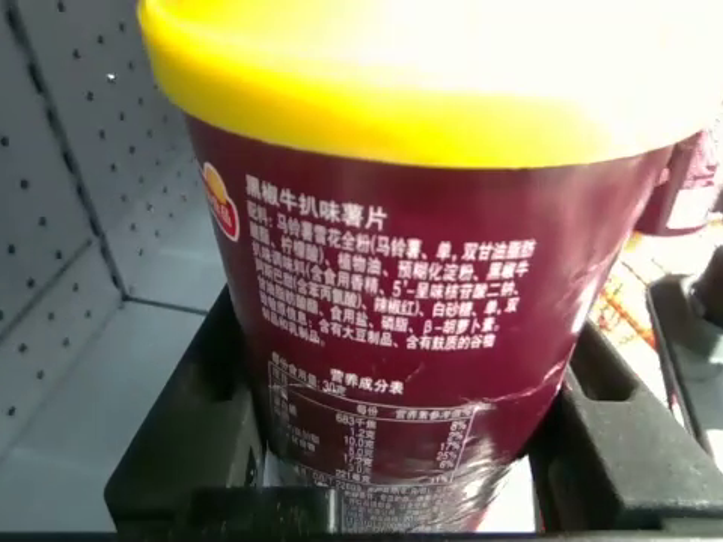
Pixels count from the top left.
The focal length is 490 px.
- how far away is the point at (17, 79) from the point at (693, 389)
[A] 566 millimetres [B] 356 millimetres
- [A]
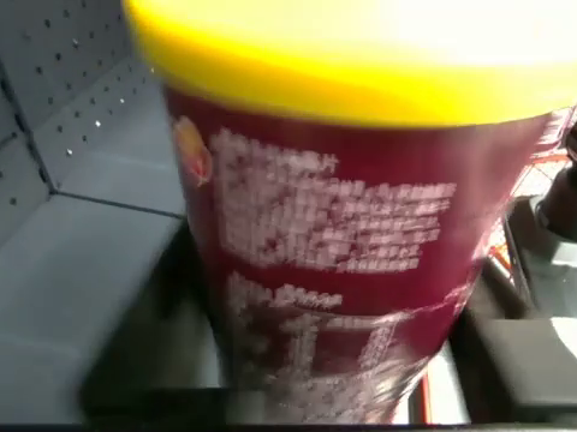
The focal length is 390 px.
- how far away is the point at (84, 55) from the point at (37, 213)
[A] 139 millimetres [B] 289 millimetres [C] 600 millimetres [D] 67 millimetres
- [A]
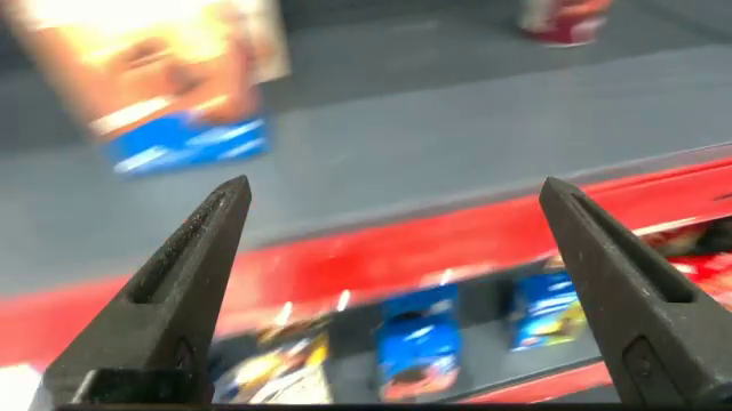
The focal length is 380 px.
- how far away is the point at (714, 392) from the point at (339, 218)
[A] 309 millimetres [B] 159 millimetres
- [B]
